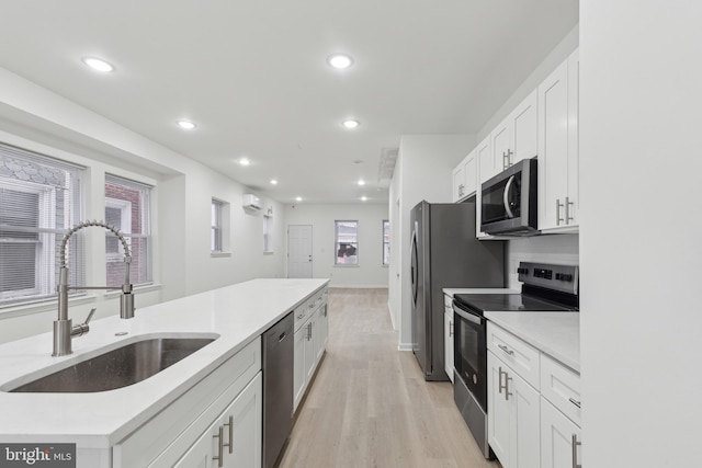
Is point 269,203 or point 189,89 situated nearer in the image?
point 189,89

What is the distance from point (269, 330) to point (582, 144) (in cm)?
154

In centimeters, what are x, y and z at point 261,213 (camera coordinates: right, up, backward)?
(-229, 53, -885)

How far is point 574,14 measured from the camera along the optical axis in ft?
6.64

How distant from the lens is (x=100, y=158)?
13.3 ft

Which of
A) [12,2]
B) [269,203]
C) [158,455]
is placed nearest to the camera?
[158,455]

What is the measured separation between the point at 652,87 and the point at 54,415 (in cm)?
141

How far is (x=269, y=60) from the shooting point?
8.38 feet

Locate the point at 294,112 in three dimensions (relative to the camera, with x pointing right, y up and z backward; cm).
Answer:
(-58, 125, -355)

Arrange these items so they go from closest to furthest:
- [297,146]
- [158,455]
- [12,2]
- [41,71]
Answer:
[158,455] < [12,2] < [41,71] < [297,146]

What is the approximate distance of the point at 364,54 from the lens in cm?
246

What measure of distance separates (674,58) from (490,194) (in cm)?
209

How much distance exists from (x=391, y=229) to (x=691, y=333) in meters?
5.94

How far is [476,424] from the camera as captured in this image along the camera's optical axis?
7.20 ft

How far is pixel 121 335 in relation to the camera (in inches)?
58.2

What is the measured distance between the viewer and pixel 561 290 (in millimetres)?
2150

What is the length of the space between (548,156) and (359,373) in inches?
103

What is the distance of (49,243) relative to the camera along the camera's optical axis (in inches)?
138

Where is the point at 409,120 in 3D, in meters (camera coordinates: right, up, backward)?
(0.64, 1.24, -3.75)

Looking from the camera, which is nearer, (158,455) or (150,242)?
(158,455)

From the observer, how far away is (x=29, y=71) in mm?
2711

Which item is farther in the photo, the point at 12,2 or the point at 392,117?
the point at 392,117

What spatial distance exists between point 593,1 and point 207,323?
1841 millimetres
